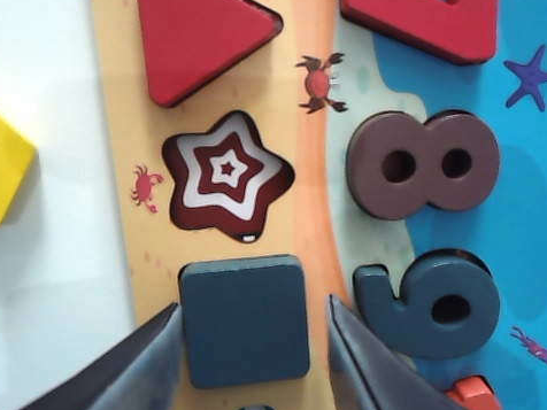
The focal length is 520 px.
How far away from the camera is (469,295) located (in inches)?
5.47

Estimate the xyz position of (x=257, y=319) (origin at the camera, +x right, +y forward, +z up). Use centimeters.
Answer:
(-0.4, 13.1, -2.9)

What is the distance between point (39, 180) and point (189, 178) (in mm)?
39

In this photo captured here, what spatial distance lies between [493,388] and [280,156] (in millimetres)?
93

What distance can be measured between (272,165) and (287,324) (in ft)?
0.139

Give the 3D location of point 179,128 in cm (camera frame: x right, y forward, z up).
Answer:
(-2.4, 13.8, 2.0)

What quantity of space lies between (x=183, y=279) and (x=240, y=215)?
0.025 metres

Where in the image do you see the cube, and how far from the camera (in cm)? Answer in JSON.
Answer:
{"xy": [245, 320], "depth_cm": 13.1}

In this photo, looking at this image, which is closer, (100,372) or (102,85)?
(100,372)

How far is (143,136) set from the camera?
5.42 inches

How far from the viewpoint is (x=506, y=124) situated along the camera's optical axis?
0.462ft

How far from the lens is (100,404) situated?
7.0 cm

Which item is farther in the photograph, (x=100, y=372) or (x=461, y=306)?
(x=461, y=306)

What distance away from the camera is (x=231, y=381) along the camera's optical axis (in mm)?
133

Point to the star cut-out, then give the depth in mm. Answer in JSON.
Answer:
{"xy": [228, 171], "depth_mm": 143}

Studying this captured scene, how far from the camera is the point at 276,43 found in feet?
0.443

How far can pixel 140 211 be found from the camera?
140mm

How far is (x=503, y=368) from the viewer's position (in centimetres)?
15.2
